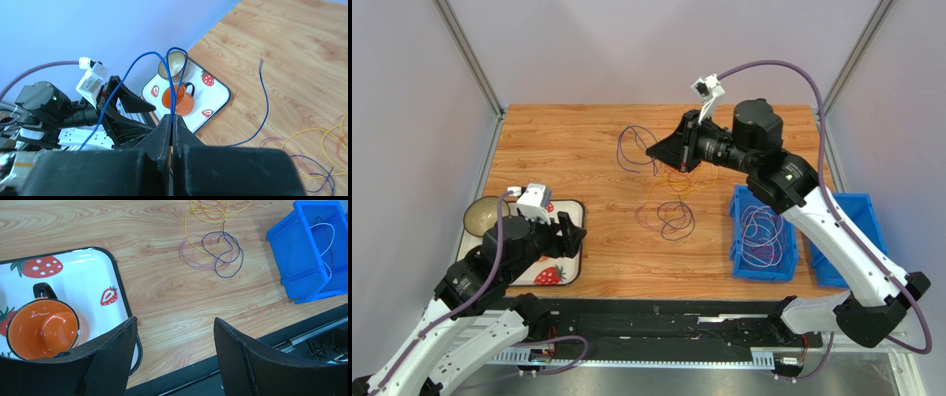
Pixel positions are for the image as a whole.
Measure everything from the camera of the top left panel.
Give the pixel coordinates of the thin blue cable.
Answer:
[266,98]

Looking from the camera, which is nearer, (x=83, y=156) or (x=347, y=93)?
(x=83, y=156)

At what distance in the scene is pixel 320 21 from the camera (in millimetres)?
539

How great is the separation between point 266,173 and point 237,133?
0.53 metres

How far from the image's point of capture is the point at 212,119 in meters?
0.58

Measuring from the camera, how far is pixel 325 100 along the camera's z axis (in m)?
0.44

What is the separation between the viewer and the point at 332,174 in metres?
0.38

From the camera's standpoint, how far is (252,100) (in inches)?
21.30

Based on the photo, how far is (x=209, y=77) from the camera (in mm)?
655

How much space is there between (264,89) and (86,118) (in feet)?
1.63

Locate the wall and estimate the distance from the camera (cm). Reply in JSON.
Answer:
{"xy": [102, 28], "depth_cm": 64.0}

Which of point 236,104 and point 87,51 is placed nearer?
point 236,104

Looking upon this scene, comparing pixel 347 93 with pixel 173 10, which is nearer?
pixel 347 93

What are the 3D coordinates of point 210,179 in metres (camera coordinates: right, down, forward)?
(0.007, 0.014, 0.030)

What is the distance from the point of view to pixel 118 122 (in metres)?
0.33

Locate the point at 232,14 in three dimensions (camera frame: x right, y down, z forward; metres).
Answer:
(0.261, -0.353, 0.747)

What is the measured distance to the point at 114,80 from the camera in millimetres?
373

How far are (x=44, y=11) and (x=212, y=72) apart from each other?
0.59 m

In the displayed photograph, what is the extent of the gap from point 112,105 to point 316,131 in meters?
0.48
